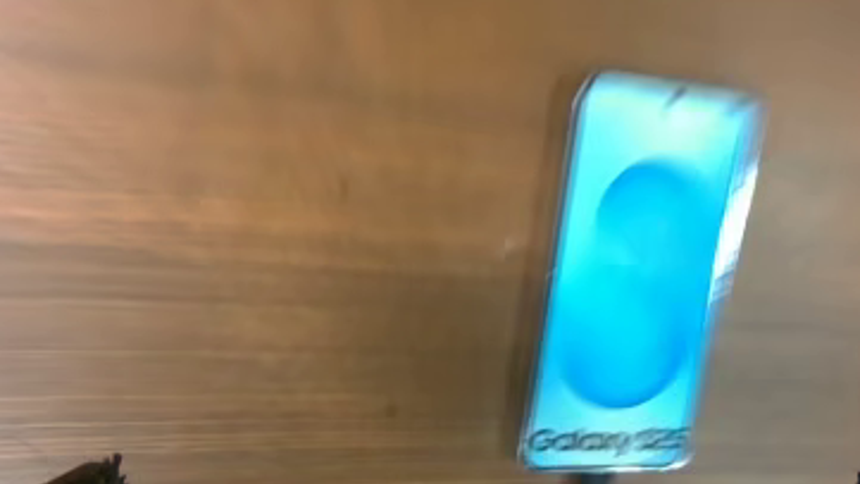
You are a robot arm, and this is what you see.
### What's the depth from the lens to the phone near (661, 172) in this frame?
28.0 centimetres

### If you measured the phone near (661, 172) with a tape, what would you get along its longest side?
15.0 centimetres

